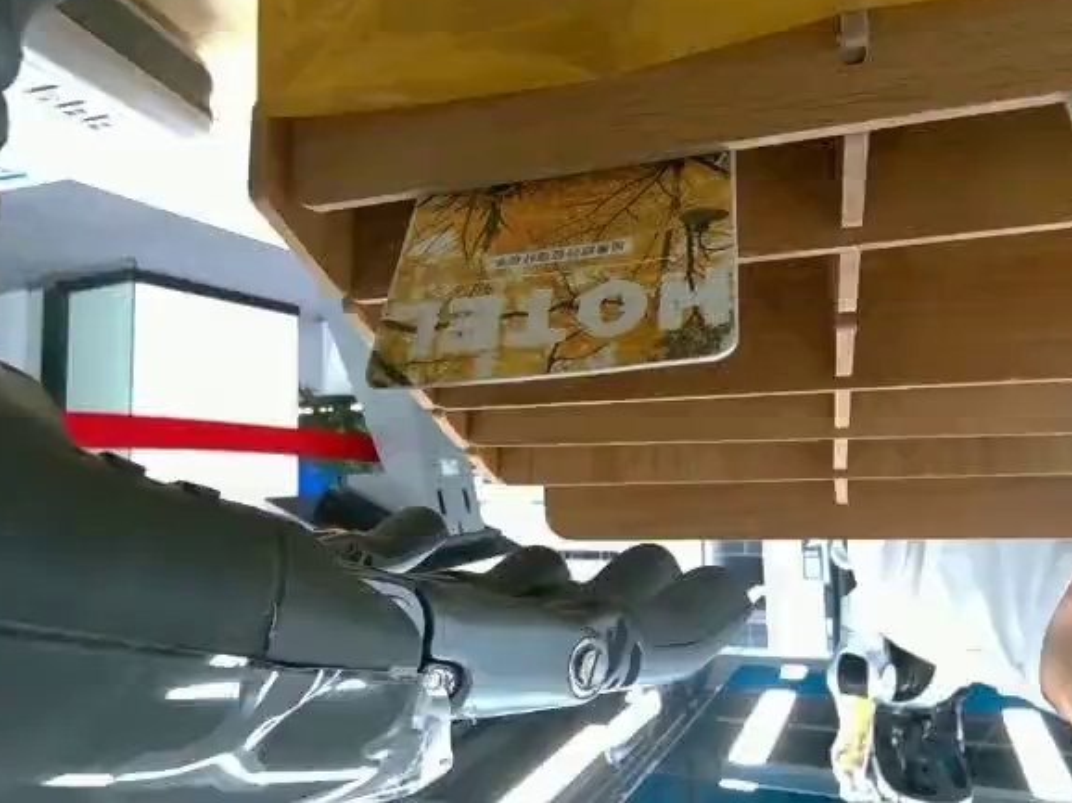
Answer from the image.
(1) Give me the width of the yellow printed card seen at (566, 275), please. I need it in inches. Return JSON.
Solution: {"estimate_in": 2.1}
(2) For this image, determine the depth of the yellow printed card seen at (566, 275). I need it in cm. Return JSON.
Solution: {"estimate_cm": 11.8}
